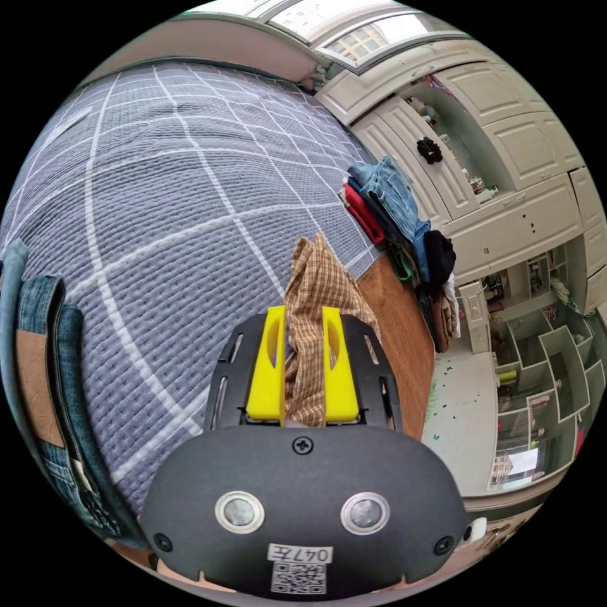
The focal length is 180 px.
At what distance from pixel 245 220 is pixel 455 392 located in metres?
2.836

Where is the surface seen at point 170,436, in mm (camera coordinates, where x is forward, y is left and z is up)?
(167, 191, -181)

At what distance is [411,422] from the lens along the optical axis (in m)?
0.660

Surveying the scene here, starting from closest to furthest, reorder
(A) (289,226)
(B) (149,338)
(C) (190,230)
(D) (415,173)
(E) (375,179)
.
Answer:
(B) (149,338) → (C) (190,230) → (A) (289,226) → (E) (375,179) → (D) (415,173)

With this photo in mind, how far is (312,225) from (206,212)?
0.335 m

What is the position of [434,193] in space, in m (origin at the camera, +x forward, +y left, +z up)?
(1.332, -1.363, 1.207)

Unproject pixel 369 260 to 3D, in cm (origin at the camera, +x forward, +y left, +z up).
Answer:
(74.1, -28.6, 21.3)

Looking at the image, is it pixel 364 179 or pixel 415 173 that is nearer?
pixel 364 179

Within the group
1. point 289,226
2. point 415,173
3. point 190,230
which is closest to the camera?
point 190,230

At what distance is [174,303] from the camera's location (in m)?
0.236

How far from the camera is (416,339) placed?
0.895m

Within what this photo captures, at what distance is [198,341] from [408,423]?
0.893 metres

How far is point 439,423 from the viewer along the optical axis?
5.040ft

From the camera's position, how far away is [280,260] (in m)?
0.402

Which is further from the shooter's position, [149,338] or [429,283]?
[429,283]

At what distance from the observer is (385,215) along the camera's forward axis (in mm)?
733

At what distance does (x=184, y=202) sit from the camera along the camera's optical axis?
0.908 feet

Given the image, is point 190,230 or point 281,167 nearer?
point 190,230

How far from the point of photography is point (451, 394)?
5.659 feet

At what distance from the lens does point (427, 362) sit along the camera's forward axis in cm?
96.5

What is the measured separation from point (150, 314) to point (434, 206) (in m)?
2.293

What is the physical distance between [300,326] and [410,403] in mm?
721

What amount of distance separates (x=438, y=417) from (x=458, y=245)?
2063mm
